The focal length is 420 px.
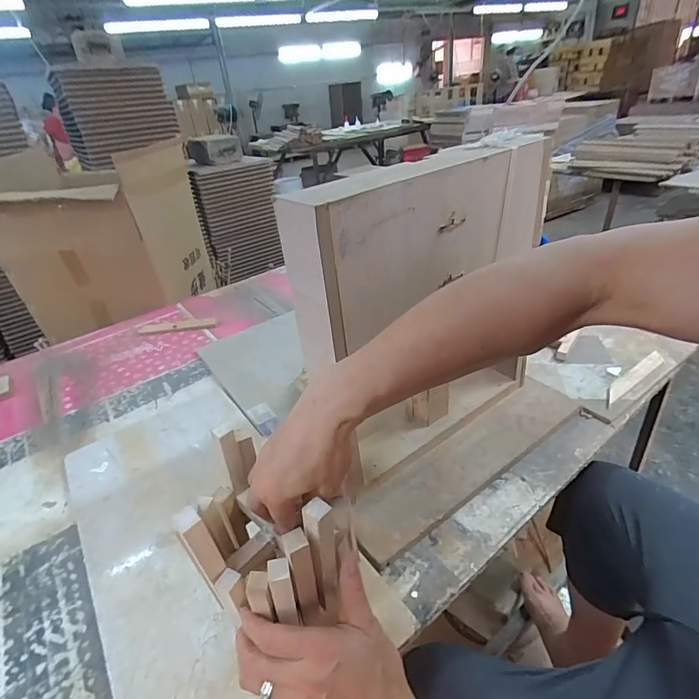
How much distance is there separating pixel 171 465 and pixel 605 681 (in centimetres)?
65.0

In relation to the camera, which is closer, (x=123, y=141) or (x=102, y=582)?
(x=102, y=582)

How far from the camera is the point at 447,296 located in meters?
0.336

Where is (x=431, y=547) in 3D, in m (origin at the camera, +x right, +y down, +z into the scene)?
(0.110, 0.266, 0.559)

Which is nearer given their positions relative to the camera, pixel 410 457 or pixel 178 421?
pixel 410 457

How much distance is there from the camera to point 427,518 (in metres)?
0.579

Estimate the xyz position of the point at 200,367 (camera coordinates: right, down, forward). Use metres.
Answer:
(-0.346, 0.041, 0.972)

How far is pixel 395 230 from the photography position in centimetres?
46.5

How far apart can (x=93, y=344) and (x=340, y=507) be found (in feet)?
3.146

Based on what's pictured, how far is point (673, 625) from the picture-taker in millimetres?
444

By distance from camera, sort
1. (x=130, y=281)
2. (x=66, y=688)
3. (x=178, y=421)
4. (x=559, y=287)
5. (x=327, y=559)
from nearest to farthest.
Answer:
(x=559, y=287) → (x=327, y=559) → (x=66, y=688) → (x=178, y=421) → (x=130, y=281)

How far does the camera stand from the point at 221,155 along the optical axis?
7.167ft

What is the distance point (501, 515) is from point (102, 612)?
0.534 m

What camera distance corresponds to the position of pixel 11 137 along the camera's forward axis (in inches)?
64.17

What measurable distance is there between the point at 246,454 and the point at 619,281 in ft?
1.250

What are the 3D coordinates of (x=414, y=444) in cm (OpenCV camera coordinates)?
(10.5, 15.4, 67.7)

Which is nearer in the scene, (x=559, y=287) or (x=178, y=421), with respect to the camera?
(x=559, y=287)

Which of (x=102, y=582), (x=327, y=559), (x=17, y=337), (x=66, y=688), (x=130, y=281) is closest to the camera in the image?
(x=327, y=559)

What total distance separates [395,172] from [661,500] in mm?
578

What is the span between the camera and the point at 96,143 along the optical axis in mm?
1857

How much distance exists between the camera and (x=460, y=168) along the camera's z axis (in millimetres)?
487

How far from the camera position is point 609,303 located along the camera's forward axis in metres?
0.316

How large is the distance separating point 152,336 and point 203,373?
0.258 m
